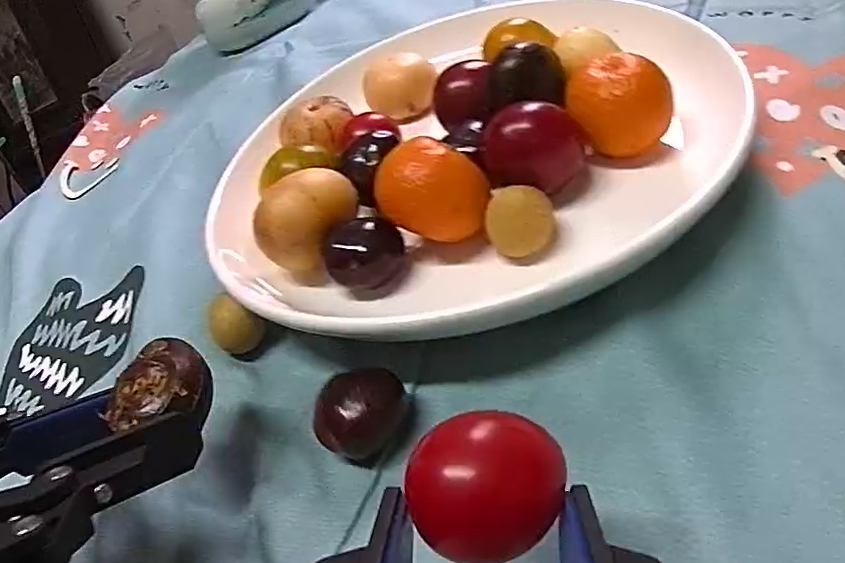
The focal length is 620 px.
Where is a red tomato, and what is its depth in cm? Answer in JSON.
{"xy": [484, 486], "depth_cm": 10.8}
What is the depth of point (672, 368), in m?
0.189
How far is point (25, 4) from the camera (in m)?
1.080
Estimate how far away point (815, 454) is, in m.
0.156
